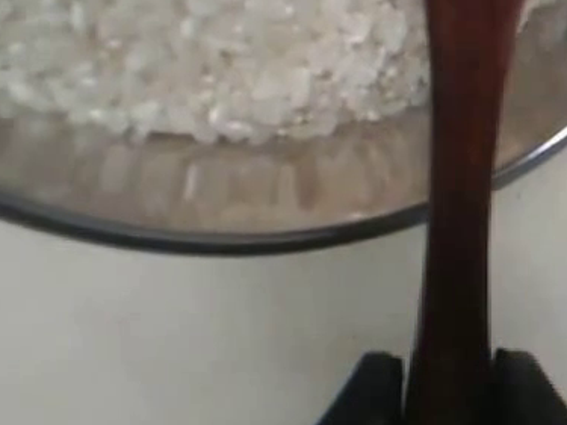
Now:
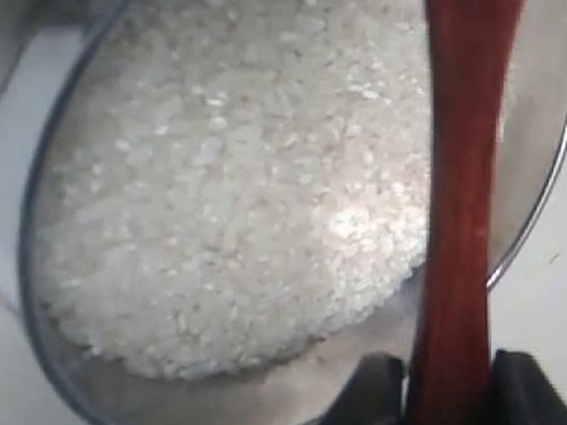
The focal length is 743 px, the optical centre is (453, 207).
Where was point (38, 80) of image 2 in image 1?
out of view
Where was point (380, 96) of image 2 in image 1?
out of view
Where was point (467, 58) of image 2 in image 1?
moved
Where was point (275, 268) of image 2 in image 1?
out of view
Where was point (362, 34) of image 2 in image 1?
out of view
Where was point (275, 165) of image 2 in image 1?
out of view
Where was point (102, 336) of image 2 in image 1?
out of view
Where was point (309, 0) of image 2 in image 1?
out of view
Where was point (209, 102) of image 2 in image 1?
out of view
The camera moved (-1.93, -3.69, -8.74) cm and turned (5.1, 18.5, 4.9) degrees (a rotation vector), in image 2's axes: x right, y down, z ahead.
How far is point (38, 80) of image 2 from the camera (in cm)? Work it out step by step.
In image 1: out of view, so can't triangulate
Estimated depth ≈ 10.5 cm
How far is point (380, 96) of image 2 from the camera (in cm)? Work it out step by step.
In image 1: out of view, so can't triangulate
Estimated depth ≈ 18.8 cm
